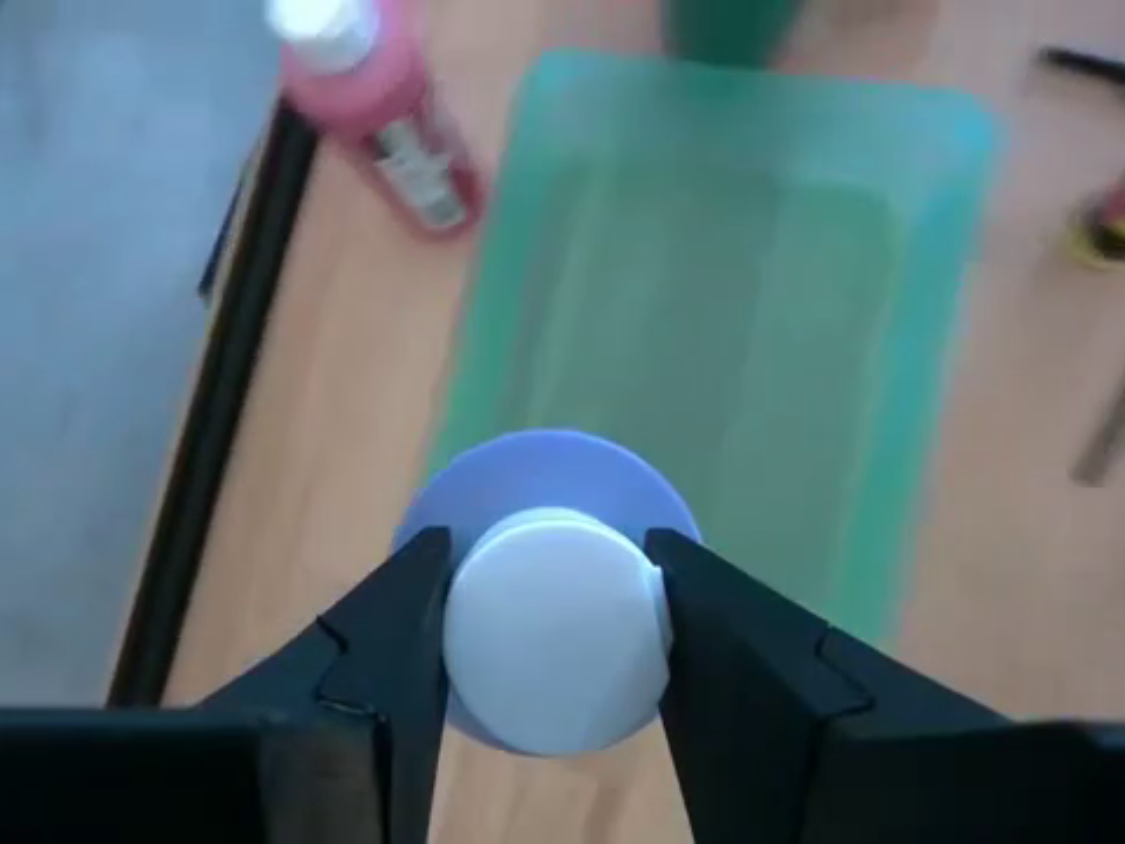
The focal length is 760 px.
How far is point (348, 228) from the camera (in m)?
0.400
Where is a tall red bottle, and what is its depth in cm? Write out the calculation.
Location: (359, 85)
Edge pixels: (326, 133), (432, 88)
Span in the image = sqrt((432 - 326)**2 + (133 - 88)**2) = 115 px
Actual span ~ 4.2 cm
Distance from the camera = focal length * actual span / span in the image = 760 * 4.2 / 115 = 27.8 cm
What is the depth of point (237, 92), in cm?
138.0
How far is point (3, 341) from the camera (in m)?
1.434
